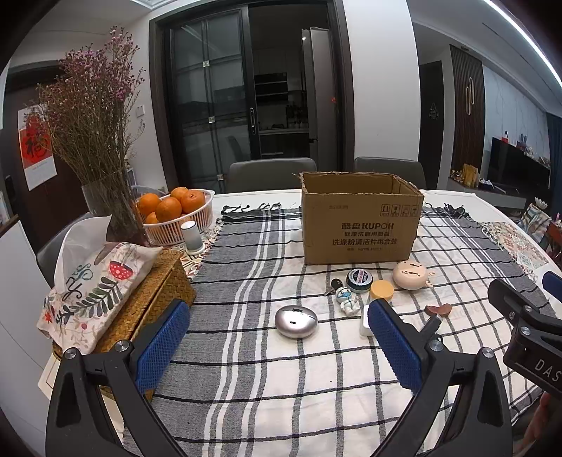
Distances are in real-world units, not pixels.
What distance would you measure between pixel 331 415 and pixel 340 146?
5.650ft

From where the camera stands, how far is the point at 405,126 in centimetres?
130.8

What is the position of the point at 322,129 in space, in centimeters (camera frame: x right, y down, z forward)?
(36.3, -90.1, 159.8)

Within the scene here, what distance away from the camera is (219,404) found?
0.669 ft

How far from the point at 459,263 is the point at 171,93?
6.721 feet

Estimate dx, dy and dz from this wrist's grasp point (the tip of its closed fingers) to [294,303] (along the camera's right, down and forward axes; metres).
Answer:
(0.027, 0.072, 0.216)

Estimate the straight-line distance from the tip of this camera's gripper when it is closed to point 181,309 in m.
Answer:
0.059

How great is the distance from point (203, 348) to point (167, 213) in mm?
345

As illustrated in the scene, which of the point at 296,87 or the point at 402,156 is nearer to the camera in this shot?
the point at 402,156

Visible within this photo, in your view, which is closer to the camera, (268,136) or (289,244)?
(289,244)

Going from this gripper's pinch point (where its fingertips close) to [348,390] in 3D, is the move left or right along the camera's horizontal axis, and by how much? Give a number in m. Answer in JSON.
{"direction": "right", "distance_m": 0.088}

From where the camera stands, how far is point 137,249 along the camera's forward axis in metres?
0.267

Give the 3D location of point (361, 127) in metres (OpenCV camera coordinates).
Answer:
(0.612, -0.823, 1.358)

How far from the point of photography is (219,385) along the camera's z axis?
22.7cm

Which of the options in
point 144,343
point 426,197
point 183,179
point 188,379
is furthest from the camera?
point 183,179

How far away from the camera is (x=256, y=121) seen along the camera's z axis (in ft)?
4.838

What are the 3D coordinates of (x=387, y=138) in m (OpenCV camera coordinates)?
(0.835, -0.774, 1.381)

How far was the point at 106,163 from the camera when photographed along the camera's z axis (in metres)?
0.308

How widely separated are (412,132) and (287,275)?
5.465 ft

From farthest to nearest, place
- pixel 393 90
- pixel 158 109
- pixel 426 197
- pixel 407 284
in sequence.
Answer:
1. pixel 158 109
2. pixel 393 90
3. pixel 426 197
4. pixel 407 284

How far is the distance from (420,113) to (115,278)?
1.976 m

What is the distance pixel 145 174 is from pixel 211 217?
4.818 ft

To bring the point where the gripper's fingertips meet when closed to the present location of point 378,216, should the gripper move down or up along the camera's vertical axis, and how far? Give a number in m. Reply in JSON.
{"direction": "up", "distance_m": 0.074}

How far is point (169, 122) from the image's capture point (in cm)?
146.6

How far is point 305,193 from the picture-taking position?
34.8 centimetres

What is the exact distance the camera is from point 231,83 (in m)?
1.314
